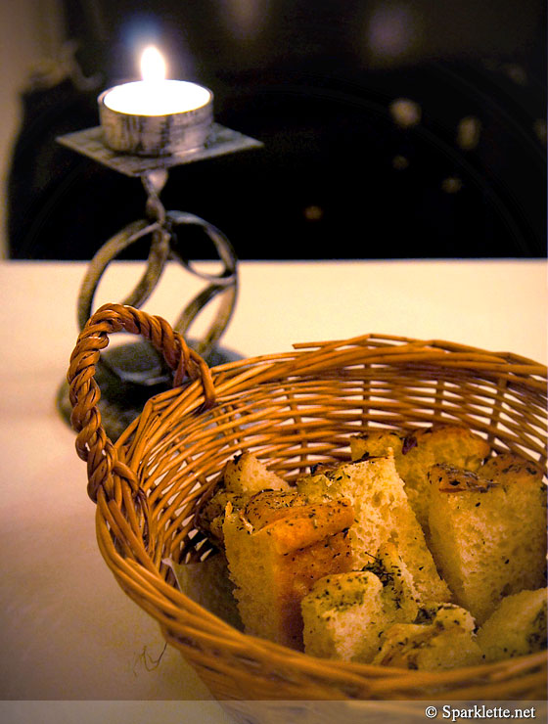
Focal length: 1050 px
**In this picture, how far from the camera is the square metal plate at (146, 164)?
a. 21 cm
b. 100 cm
c. 59 cm
d. 35 cm**
d. 35 cm

**In this picture, how far from the camera is the bread basket at (291, 441)?
a. 67 cm
b. 34 cm**
b. 34 cm

**In this picture, how far from the camera is the bread slice at (284, 560)?
a. 40 cm
b. 27 cm
c. 18 cm**
b. 27 cm

**In this picture, how far from the camera is the tealight candle at (156, 113)?
a. 10 cm
b. 37 cm
c. 19 cm**
b. 37 cm

**In this picture, how far from the camera is the focaccia bread piece at (487, 533)?
a. 48 cm
b. 16 cm
c. 10 cm
d. 28 cm**
d. 28 cm

**In this picture, how far from the camera is the spot at pixel (107, 618)?
a. 21 cm
b. 42 cm
c. 30 cm
d. 61 cm**
c. 30 cm

